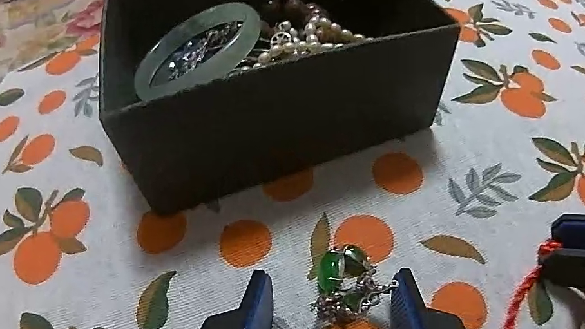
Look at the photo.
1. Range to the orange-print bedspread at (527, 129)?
18.4cm
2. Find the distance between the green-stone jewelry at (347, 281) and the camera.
12.8cm
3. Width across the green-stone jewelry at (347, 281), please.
2.5cm
